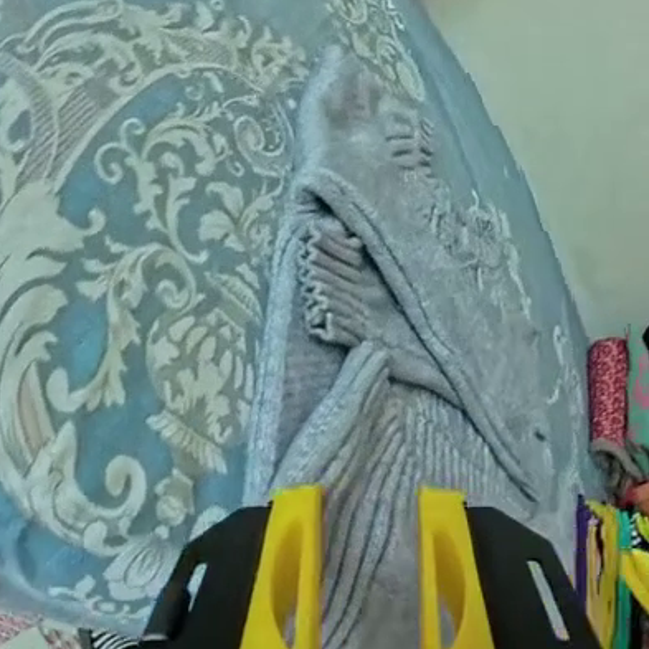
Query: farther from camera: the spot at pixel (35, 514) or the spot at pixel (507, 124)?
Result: the spot at pixel (507, 124)
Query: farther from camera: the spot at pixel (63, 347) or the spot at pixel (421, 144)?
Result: the spot at pixel (421, 144)
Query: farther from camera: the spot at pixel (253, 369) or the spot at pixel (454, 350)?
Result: the spot at pixel (454, 350)
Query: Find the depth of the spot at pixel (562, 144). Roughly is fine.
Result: 1026 mm
